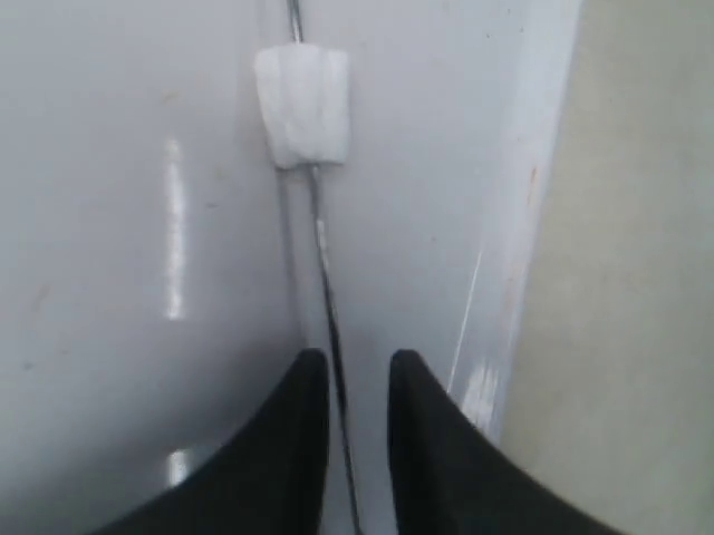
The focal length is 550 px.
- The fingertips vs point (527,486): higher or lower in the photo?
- In the photo, the fingertips appear higher than point (527,486).
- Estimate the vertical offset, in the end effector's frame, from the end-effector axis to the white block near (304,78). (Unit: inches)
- You'd move 2.5 inches up.
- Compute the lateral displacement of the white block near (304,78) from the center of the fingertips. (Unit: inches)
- 0.5 inches to the left or so.
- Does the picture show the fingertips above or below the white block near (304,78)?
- The fingertips appear below the white block near (304,78) in the picture.
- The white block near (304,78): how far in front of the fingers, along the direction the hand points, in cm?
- 3.4 centimetres more.
